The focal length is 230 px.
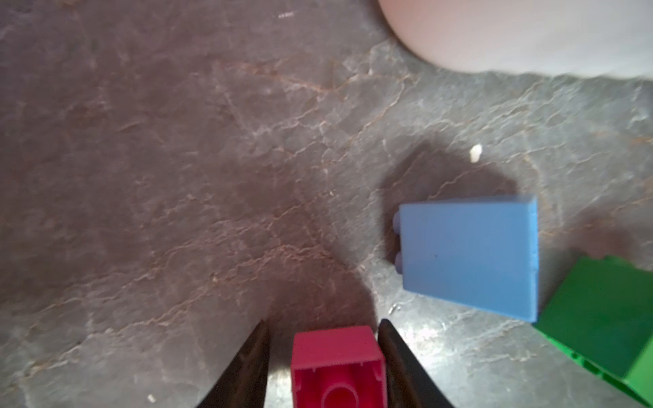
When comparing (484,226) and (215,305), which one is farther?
(215,305)

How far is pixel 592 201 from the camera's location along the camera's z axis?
0.105 meters

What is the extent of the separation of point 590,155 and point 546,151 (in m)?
0.021

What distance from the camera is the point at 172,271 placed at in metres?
0.095

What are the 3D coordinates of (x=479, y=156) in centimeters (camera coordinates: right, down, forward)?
(6.9, -1.9, 10.2)

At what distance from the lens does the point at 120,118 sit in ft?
0.303

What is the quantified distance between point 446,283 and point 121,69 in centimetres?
14.6

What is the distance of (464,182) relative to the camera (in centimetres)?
10.1

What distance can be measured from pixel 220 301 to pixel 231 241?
0.024 metres

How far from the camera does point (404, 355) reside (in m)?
0.074

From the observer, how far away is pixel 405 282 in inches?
3.50

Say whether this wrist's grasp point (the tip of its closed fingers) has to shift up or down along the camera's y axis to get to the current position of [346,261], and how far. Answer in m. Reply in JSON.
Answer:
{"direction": "up", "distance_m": 0.027}

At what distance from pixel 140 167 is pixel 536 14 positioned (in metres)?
0.137

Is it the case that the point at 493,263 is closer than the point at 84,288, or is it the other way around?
the point at 493,263

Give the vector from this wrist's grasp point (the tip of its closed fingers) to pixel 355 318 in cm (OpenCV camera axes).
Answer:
(1.5, -0.3, 0.6)

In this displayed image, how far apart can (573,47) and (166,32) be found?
0.144 m

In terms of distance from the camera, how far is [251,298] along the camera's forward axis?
0.097 meters

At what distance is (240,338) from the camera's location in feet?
0.321

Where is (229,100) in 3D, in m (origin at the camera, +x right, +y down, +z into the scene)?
(-0.039, -0.039, 0.095)

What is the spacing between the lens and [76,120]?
0.092 meters

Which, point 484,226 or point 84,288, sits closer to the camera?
point 484,226

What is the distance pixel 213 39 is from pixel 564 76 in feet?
0.506

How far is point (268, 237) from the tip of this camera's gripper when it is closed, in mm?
44

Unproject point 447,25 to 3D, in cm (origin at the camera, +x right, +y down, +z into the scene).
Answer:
(3.9, -5.2, 7.2)

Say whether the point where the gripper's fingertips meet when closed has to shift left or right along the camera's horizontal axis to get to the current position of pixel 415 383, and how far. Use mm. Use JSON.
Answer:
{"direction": "right", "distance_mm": 26}
